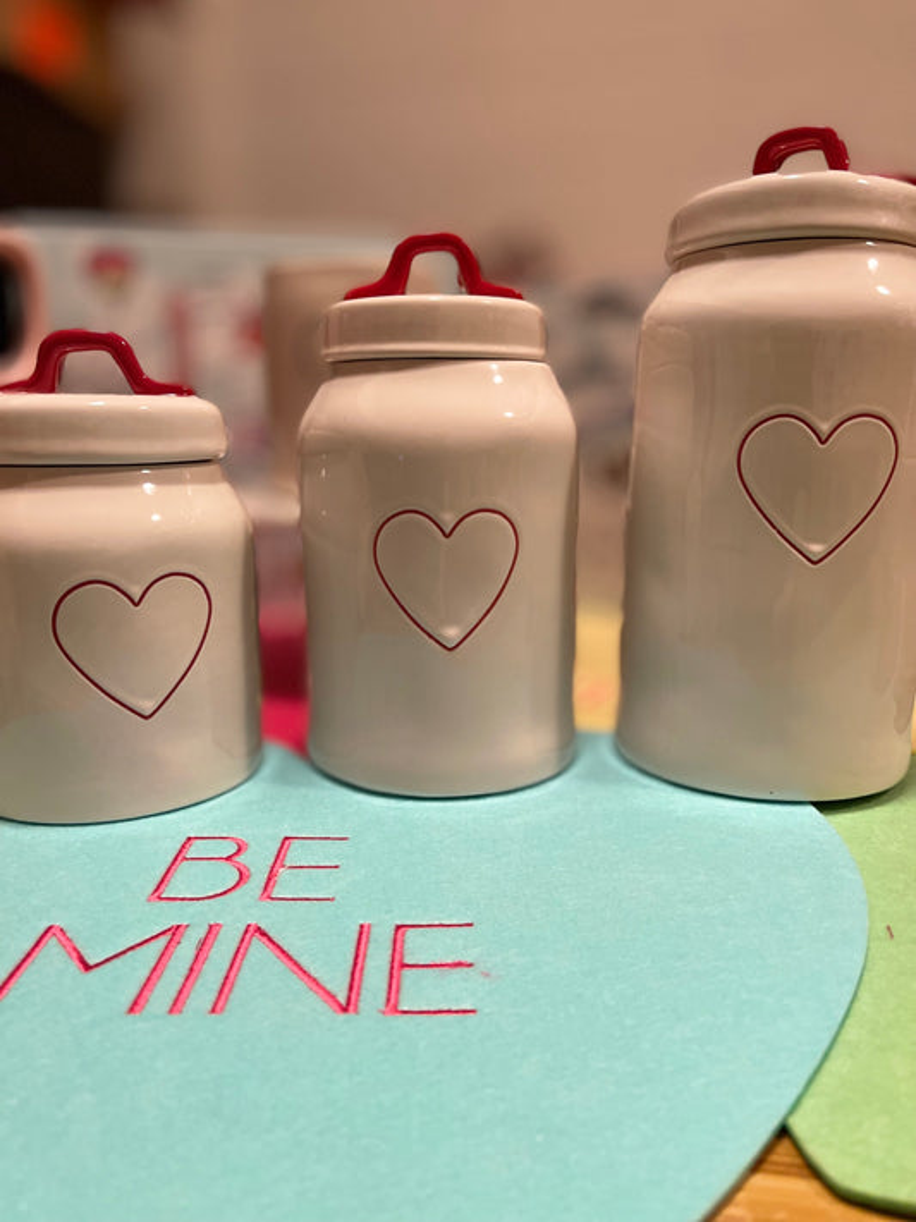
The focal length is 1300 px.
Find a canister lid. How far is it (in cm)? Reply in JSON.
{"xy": [433, 315], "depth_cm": 47.7}
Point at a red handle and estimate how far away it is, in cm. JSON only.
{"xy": [425, 248], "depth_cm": 49.4}
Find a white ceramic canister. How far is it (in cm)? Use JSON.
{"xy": [439, 538], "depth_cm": 48.6}
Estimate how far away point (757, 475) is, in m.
0.481
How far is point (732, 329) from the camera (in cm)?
47.2
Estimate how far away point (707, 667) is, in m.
0.506
